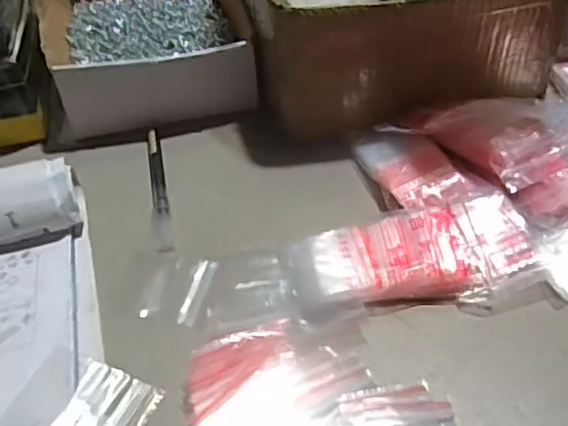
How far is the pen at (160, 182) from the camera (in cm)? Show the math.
Opposite edges: (150, 128), (165, 251)
Physical span parallel to the image plane ≈ 9.3 cm
Apparent span = √((165 - 150)² + (251 - 128)²) = 124 px
Focal length ≈ 620 px
Distance from the camera = focal length · physical span / apparent span = 620 · 9.3 / 124 = 46.5 cm
